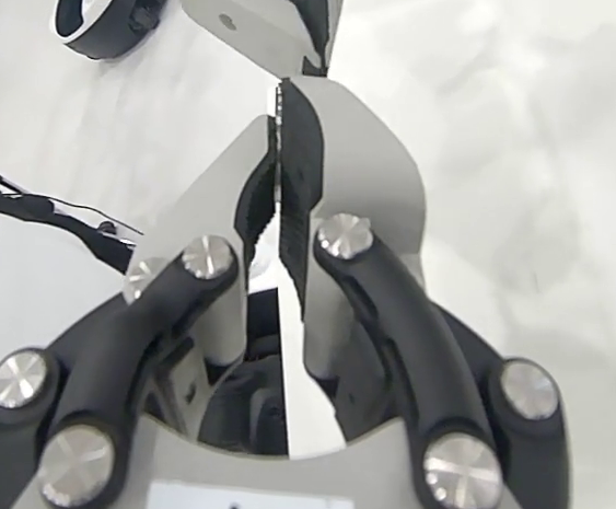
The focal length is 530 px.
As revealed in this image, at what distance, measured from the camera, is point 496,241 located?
27.0 centimetres

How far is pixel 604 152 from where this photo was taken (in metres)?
0.245

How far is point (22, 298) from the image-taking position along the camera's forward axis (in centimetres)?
42.2

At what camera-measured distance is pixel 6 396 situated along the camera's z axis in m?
0.073

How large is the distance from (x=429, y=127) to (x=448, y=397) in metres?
0.262

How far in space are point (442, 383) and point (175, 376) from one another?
0.038m

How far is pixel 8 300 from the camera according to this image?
412 millimetres

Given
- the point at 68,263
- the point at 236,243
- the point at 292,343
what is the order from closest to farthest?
the point at 236,243 → the point at 292,343 → the point at 68,263

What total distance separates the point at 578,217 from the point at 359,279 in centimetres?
20.0

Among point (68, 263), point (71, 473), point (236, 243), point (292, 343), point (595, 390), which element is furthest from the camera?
point (68, 263)

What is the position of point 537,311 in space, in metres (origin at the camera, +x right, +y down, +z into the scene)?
(0.101, 0.023, 0.252)

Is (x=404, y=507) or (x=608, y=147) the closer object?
(x=404, y=507)

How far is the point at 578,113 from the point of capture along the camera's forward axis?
0.840 feet

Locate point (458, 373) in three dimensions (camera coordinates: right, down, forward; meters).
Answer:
(0.020, 0.015, 0.077)

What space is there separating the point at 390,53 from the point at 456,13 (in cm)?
5.0

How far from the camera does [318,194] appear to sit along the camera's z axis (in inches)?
3.81

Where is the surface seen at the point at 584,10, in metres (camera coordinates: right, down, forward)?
(0.147, -0.125, 0.263)

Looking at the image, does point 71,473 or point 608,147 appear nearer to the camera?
point 71,473

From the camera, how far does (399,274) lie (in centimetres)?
8.4

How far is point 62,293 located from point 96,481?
431 mm

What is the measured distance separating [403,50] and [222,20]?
0.758ft

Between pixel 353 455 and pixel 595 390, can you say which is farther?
pixel 595 390

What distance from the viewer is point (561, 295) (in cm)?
24.6
